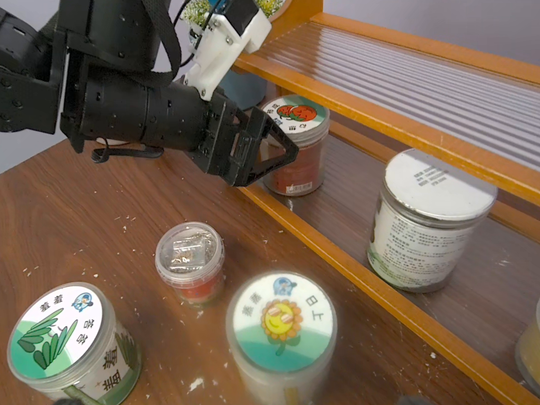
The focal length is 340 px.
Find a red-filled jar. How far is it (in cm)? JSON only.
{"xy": [188, 258], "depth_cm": 34.8}
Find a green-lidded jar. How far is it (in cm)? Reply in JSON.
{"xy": [75, 354], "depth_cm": 26.8}
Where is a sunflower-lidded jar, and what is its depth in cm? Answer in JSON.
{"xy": [282, 320], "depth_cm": 26.1}
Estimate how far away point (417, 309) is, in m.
0.317
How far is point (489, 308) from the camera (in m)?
0.326
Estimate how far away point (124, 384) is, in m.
0.317
